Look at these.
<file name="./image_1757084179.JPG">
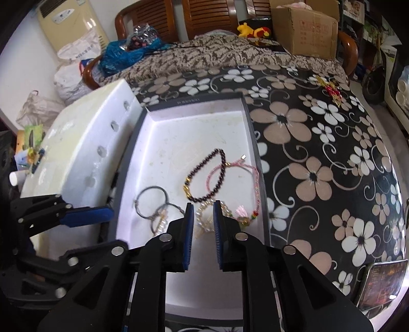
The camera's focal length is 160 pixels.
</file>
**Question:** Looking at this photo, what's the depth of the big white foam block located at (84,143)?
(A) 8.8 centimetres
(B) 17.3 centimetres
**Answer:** B

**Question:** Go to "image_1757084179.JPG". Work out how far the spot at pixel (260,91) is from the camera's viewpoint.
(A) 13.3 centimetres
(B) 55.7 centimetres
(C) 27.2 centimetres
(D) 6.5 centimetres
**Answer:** C

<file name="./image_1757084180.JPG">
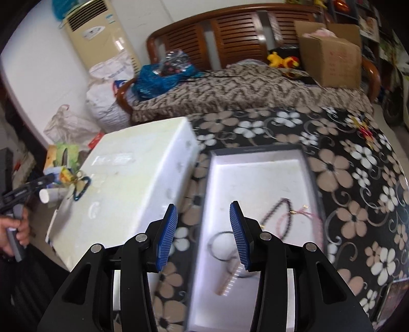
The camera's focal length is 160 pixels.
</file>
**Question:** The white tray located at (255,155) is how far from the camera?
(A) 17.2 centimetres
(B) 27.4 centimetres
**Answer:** B

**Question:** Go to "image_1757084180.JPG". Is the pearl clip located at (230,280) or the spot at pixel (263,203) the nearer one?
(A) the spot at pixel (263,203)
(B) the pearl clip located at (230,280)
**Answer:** B

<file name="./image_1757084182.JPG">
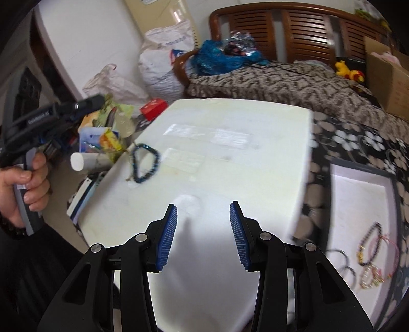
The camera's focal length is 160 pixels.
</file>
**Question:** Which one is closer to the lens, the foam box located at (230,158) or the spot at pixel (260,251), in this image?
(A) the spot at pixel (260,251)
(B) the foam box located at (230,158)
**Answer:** A

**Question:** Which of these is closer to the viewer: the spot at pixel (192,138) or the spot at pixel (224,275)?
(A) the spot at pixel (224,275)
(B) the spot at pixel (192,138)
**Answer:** A

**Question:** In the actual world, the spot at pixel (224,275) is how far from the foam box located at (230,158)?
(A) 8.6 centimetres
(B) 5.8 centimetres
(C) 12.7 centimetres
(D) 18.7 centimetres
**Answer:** C

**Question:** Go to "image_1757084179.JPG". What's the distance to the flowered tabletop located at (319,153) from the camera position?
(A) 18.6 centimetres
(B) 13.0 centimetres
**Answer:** A

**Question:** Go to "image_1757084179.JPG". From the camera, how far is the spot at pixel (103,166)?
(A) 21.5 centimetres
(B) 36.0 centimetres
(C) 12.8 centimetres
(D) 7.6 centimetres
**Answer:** A

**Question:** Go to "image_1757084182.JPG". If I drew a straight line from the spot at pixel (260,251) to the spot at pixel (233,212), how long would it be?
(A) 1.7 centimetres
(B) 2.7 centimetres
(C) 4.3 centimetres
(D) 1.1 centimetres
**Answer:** C

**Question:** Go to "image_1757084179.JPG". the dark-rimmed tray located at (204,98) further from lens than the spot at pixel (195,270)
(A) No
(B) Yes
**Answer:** B

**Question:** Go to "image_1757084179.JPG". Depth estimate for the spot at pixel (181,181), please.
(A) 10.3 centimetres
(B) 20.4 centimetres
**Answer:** B

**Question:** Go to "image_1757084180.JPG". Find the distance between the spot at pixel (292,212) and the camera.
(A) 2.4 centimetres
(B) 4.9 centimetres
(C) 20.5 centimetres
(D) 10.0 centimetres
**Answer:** C

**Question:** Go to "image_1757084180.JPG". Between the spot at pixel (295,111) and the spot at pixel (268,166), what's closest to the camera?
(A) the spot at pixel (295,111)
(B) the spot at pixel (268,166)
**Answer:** B

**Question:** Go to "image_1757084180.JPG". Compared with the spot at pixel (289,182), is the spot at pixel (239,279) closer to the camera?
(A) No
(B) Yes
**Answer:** B

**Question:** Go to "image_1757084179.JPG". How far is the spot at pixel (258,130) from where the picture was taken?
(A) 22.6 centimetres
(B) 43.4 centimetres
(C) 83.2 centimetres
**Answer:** A

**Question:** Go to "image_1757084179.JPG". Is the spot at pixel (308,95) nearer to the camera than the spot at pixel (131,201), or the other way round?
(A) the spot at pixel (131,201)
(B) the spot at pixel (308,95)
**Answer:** A

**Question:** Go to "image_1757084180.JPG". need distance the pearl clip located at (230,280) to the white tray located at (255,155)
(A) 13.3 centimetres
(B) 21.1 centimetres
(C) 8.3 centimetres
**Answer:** B

